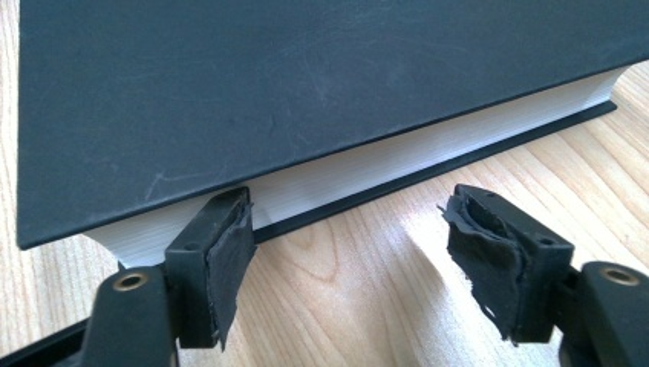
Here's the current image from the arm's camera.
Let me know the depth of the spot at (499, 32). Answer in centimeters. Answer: ~11.0 centimeters.
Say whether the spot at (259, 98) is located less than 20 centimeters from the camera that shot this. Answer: Yes.
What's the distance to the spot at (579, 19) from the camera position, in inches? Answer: ~4.6 inches.
